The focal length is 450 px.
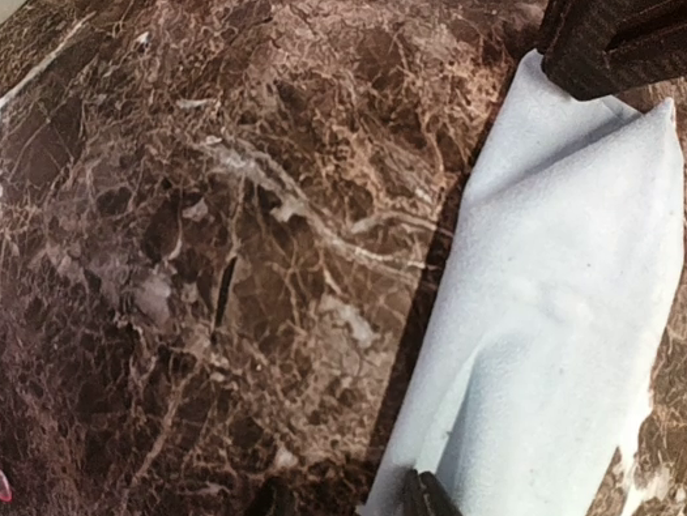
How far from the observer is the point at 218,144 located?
111mm

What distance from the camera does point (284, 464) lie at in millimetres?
101

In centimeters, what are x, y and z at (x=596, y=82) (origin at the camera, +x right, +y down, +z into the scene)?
(6.5, -4.5, 9.7)

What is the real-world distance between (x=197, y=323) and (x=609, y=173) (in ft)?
0.359

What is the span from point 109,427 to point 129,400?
0.035 feet

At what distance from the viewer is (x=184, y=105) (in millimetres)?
113

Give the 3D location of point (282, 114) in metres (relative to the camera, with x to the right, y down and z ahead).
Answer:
(-0.016, -0.037, 0.112)

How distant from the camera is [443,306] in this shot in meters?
0.100

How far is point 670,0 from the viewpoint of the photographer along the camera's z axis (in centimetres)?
8.0

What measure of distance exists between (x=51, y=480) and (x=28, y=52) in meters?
0.137

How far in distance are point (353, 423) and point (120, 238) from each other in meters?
0.076

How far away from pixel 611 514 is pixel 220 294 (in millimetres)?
126

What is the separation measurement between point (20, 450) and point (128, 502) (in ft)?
0.127

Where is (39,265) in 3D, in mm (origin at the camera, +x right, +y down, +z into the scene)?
(-86, 2, 107)

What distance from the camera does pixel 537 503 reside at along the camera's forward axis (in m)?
0.099

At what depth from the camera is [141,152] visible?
11.1 centimetres

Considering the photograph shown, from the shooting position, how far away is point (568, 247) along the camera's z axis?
0.100 meters

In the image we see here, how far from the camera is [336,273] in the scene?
0.107 metres
